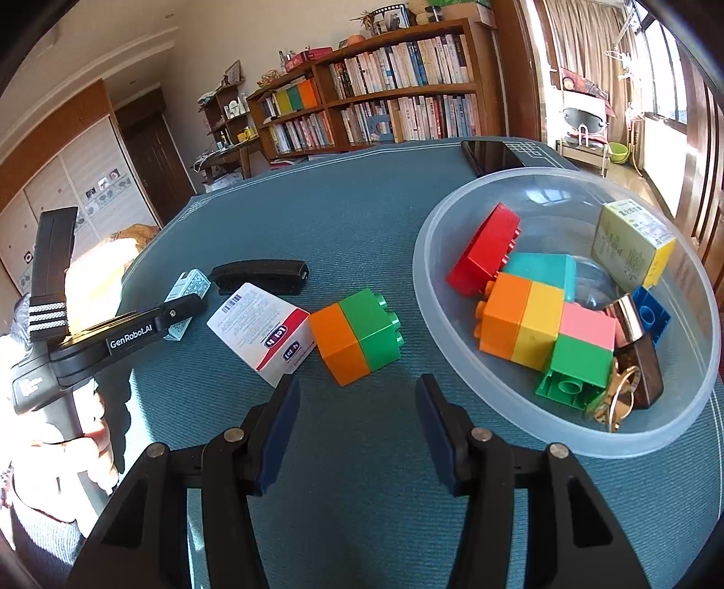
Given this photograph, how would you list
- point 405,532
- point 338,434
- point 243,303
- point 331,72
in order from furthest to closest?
1. point 331,72
2. point 243,303
3. point 338,434
4. point 405,532

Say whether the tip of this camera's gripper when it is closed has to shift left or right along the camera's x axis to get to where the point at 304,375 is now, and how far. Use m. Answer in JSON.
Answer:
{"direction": "left", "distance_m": 0.033}

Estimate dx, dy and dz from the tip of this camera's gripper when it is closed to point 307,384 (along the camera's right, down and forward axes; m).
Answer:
(-0.030, 0.007, 0.030)

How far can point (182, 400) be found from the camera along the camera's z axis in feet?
0.562

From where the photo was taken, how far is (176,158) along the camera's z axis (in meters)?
3.404

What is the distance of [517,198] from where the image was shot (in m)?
0.190

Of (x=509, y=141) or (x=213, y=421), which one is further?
(x=509, y=141)

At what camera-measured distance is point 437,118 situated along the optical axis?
0.897 m

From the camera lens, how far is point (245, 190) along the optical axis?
0.476 meters

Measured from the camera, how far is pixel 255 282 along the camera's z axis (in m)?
0.214

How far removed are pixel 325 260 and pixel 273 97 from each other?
189.4 centimetres

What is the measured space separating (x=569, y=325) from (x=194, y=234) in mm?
489

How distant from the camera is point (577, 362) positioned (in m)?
0.090

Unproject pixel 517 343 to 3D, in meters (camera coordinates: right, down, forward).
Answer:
(0.079, 0.016, 0.120)

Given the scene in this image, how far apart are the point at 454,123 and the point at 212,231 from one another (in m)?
0.991

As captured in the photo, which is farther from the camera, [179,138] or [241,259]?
[179,138]

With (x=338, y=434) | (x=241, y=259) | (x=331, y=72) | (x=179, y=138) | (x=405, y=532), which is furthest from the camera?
(x=179, y=138)

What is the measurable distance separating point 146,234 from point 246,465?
2.117 meters

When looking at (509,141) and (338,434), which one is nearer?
(338,434)

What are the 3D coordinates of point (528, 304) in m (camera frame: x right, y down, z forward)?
(0.082, -0.003, 0.115)

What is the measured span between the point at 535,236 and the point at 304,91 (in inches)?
65.71

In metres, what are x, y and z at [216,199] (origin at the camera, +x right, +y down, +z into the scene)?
(-0.300, -0.237, 0.508)

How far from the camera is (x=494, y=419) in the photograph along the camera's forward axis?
11.6 cm

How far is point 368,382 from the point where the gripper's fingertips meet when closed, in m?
0.022

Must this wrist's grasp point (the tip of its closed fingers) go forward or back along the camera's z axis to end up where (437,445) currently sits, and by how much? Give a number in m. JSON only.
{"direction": "back", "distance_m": 0.051}

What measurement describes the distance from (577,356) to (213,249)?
0.377m

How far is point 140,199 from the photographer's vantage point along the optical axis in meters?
2.527
